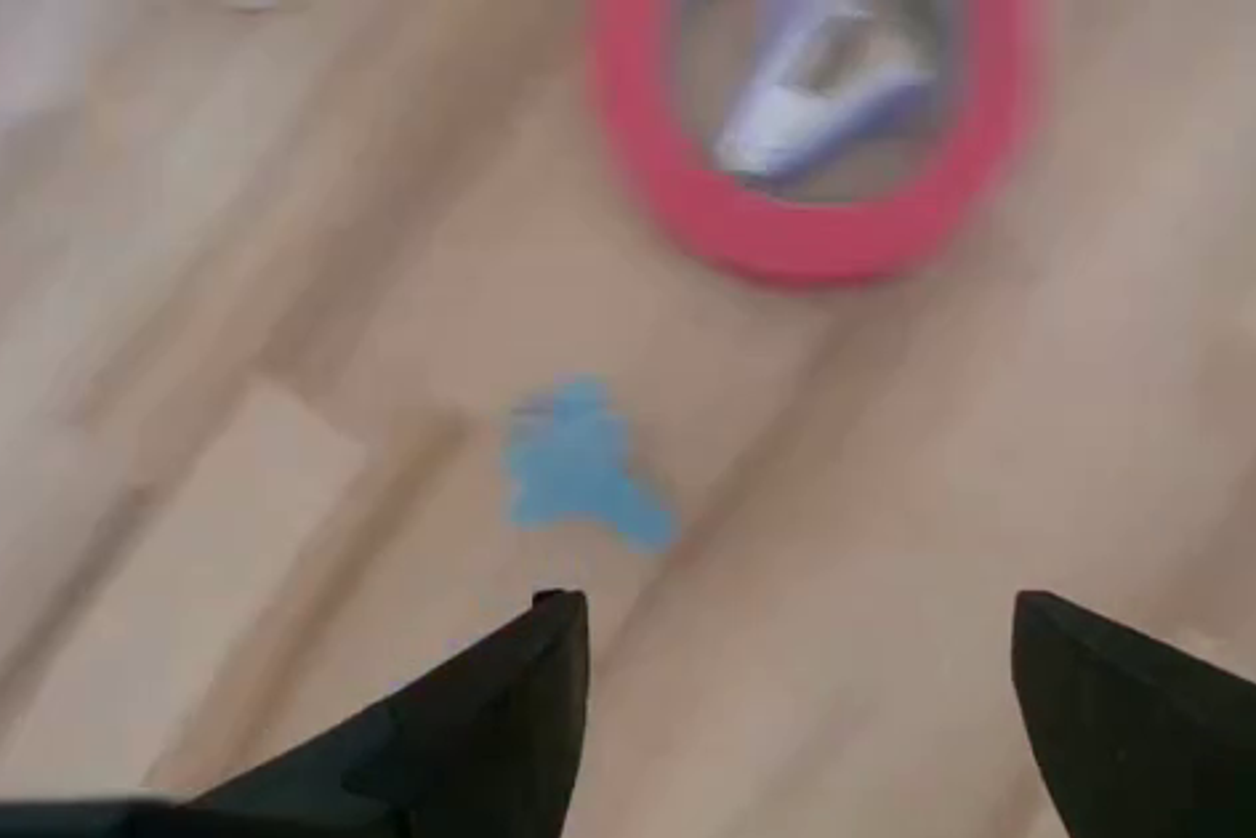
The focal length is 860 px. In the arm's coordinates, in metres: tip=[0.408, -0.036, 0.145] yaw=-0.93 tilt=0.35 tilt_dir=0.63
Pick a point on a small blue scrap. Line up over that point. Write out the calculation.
Small blue scrap: at (584, 474)
Spot straight below the gripper: (764, 549)
Offset right in the image ≈ -0.047 m
Offset up in the image ≈ 0.022 m
Image right, in the arm's axes = (cos(yaw), sin(yaw)) = (cos(-0.93), sin(-0.93)) = (0.598, -0.802)
Image up, in the arm's axes = (-sin(yaw), cos(yaw)) = (0.802, 0.598)
Move = offset right × image right + offset up × image up = -0.047 × (0.598, -0.802) + 0.022 × (0.802, 0.598) = (-0.010, 0.051) m
Goal = tip + move = (0.408, -0.036) + (-0.010, 0.051) = (0.398, 0.015) m
Length of the move = √((-0.010)² + 0.051²) = 0.052 m
Lined up before the move (within 0.02 m)? 0.052 ≥ 0.02, so no
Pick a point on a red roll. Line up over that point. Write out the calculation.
Red roll: at (812, 243)
Spot straight below the gripper: (764, 549)
Offset right in the image ≈ 0.013 m
Offset up in the image ≈ 0.084 m
Image right, in the arm's axes = (cos(yaw), sin(yaw)) = (cos(-0.93), sin(-0.93)) = (0.598, -0.802)
Image up, in the arm's axes = (-sin(yaw), cos(yaw)) = (0.802, 0.598)
Move = offset right × image right + offset up × image up = 0.013 × (0.598, -0.802) + 0.084 × (0.802, 0.598) = (0.075, 0.040) m
Goal = tip + move = (0.408, -0.036) + (0.075, 0.040) = (0.483, 0.004) m
Length of the move = √(0.075² + 0.040²) = 0.085 m
Lined up before the move (within 0.02 m)? 0.085 ≥ 0.02, so no
